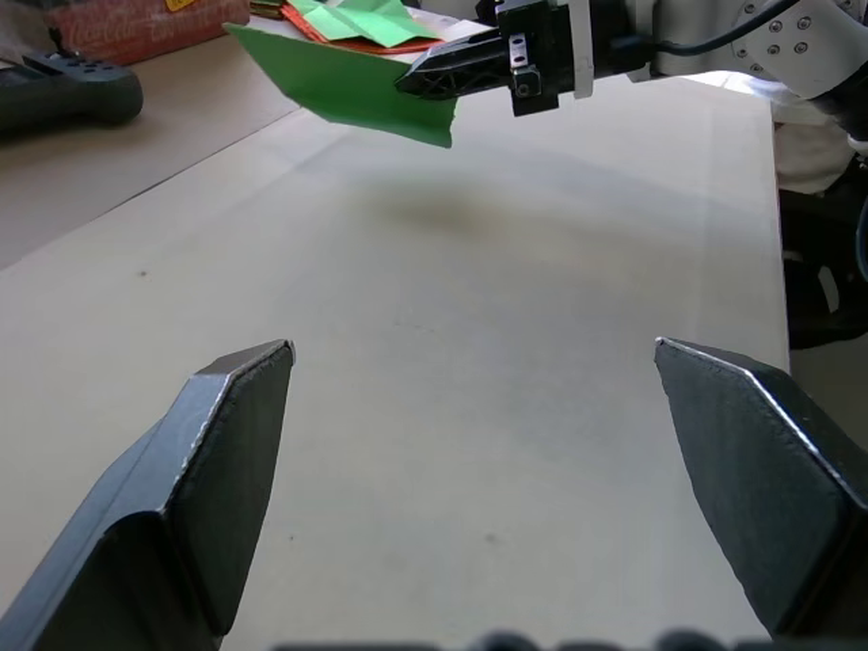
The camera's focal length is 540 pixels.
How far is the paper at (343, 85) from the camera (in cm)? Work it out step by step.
True span ≈ 13.3 cm
Endpoints: (260, 67), (453, 111)
Apparent span = √((453 − 260)² + (111 − 67)²) = 198 px
Distance from the camera = focal length × true span ÷ apparent span = 540 × 13.3 ÷ 198 = 36.3 cm
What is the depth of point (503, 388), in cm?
25.3
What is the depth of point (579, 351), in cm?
27.6
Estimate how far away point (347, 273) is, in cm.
30.3
